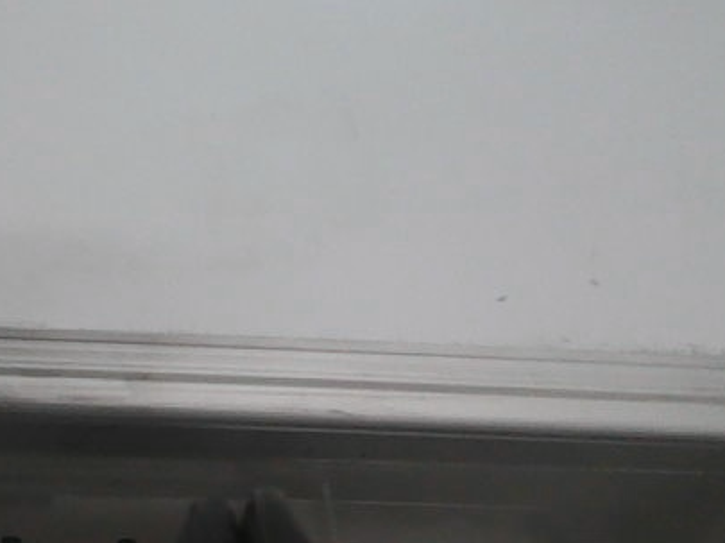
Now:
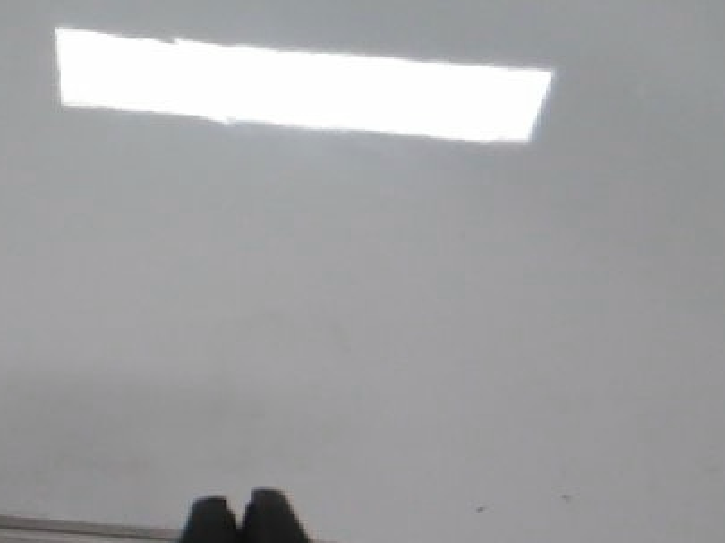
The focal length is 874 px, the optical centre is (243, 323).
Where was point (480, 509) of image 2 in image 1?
[500, 300]
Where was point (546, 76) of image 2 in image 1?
out of view
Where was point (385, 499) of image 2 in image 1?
[400, 293]
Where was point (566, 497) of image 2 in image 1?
[592, 283]
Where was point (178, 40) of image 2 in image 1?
out of view
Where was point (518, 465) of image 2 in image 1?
[541, 252]
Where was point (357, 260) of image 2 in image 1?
[365, 37]
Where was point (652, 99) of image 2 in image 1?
out of view
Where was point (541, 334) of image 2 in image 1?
[569, 110]
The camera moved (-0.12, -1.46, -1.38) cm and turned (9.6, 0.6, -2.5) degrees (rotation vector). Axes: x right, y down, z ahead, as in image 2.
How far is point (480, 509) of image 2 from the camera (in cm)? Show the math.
Same point in image 1: (500, 300)
Lens distortion: small
With the camera's turn undone = (500, 300) rotated by (-9.6, -0.6, 2.5) degrees = (490, 458)
Disparity in y = 458 − 509 = -51 px
Pixels from centre = 458 − 323 = 135 px
Depth = (focal length × move down − pixels from centre × move ahead) ÷ disparity = (874 × (-1.46) − 135 × (-1.38)) ÷ (-51) = (-1276.04 − (-186.3)) ÷ (-51) = -1089.74 ÷ (-51) = 21.4 cm
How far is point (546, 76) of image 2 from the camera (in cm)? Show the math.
Same point in image 1: out of view, so can't triangulate
Estimated depth ≈ 25.3 cm
